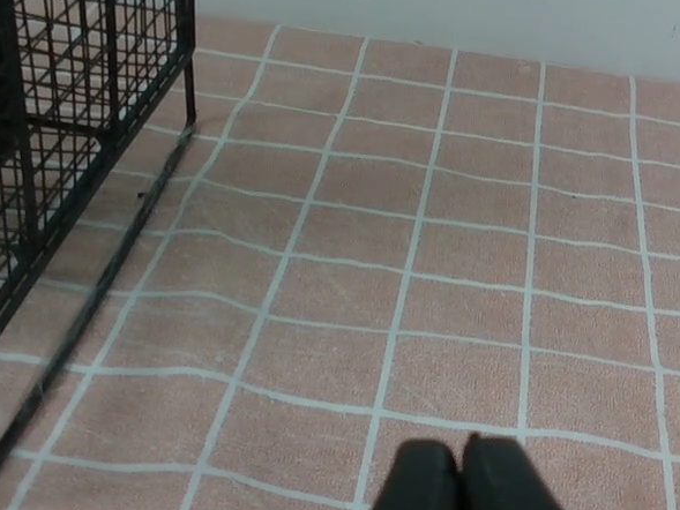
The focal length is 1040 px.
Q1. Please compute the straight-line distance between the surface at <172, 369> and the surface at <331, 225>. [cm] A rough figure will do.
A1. Approx. 11cm.

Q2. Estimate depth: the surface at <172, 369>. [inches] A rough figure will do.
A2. Approx. 15in.

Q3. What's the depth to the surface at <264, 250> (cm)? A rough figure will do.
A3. Approx. 44cm.

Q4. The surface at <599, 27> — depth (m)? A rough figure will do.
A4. Approx. 0.58m.

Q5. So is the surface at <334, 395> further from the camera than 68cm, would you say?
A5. No.

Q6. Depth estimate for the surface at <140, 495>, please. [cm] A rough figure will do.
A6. Approx. 33cm.

